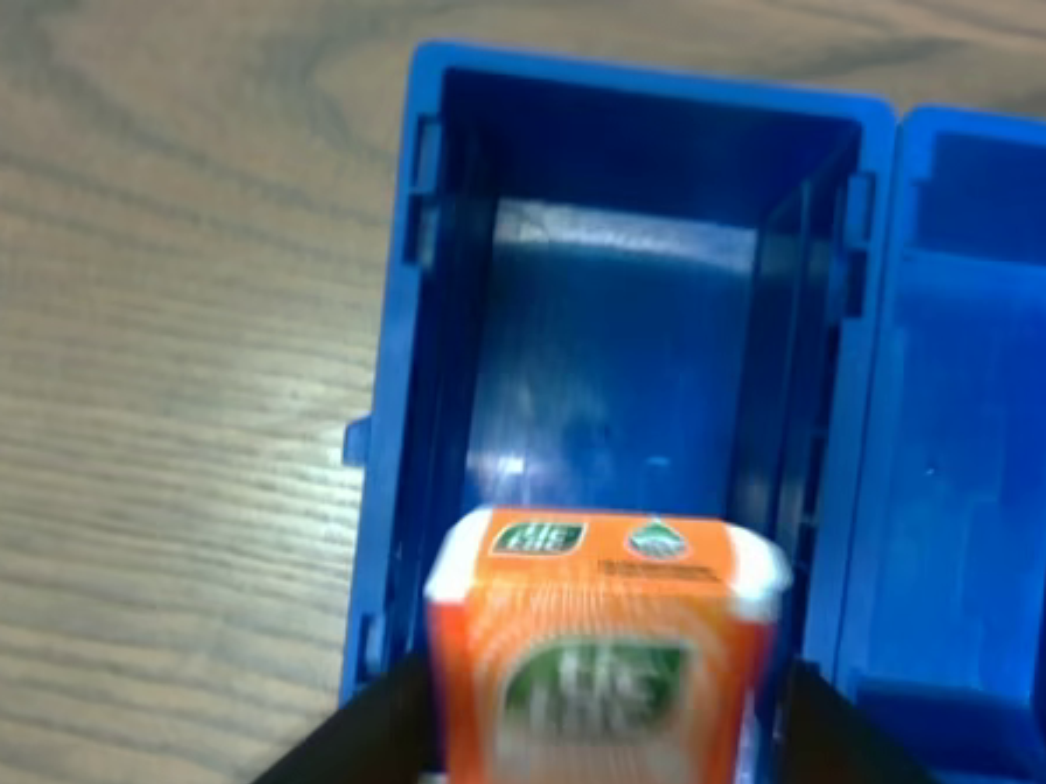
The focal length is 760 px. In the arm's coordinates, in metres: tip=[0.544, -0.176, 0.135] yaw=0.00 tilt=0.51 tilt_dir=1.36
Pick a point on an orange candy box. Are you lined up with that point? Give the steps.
Orange candy box: at (605, 673)
Going straight down, the gripper lands at: (590, 701)
Offset right in the image: about 0.000 m
Offset up in the image: about 0.008 m
Image right, in the arm's axes = (cos(yaw), sin(yaw)) = (cos(0.00), sin(0.00)) = (1.000, 0.000)
Image up, in the arm's axes = (-sin(yaw), cos(yaw)) = (0.000, 1.000)
Move = offset right * image right + offset up * image up = 0.000 * (1.000, 0.000) + 0.008 * (0.000, 1.000) = (0.000, 0.008) m
Goal = tip + move = (0.544, -0.176) + (0.000, 0.008) = (0.544, -0.168) m
Length of the move = sqrt(0.000^2 + 0.008^2) = 0.008 m
Lined up (within 0.02 m)? 0.008 < 0.02, so yes
